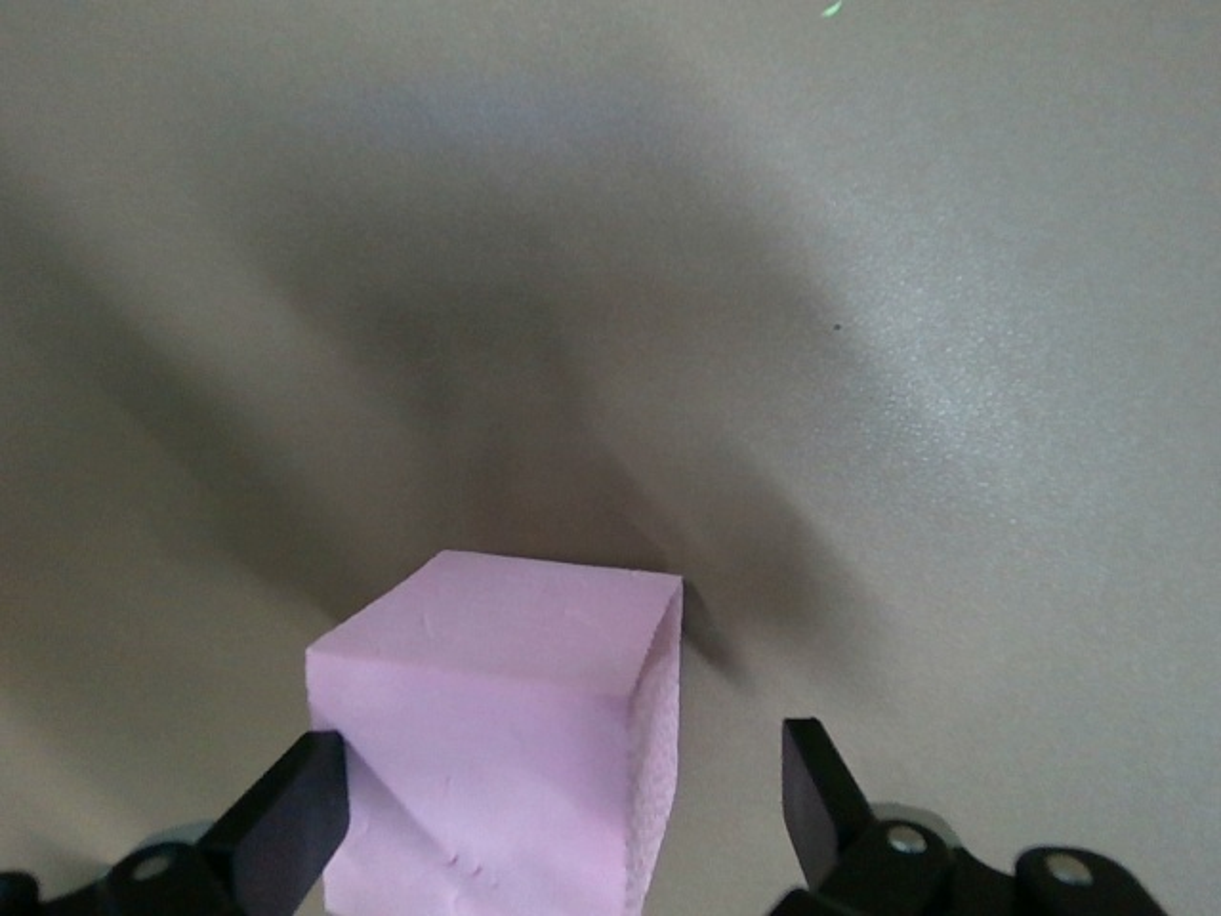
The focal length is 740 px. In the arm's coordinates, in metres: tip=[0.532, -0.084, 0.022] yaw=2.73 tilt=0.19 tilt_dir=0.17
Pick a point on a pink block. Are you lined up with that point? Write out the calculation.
Pink block: pixel (498, 695)
Where the gripper would land: (566, 729)
Error right in the picture ≈ -0.004 m
Error up in the picture ≈ 0.027 m
Picture right, in the arm's axes = (cos(yaw), sin(yaw)) = (cos(2.73), sin(2.73)) = (-0.916, 0.400)
Picture up, in the arm's axes = (-sin(yaw), cos(yaw)) = (-0.400, -0.916)
Move = error right × picture right + error up × picture up = -0.004 × (-0.916, 0.400) + 0.027 × (-0.400, -0.916) = (-0.007, -0.026) m
Goal = tip + move = (0.532, -0.084) + (-0.007, -0.026) = (0.525, -0.110) m
Length of the move = √((-0.007)² + (-0.026)²) = 0.027 m
Lined up (within 0.02 m)? 0.027 ≥ 0.02, so no
